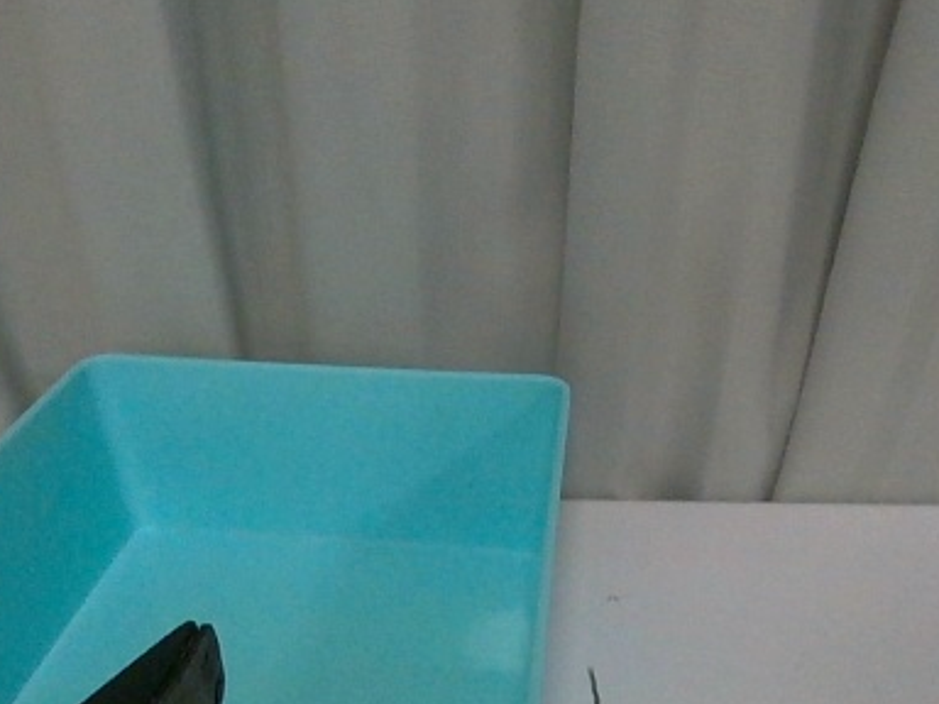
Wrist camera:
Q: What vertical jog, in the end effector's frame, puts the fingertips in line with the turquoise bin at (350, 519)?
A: Shift 227 mm down.
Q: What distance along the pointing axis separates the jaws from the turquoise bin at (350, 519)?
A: Still 338 mm.
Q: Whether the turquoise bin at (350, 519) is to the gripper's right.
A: no
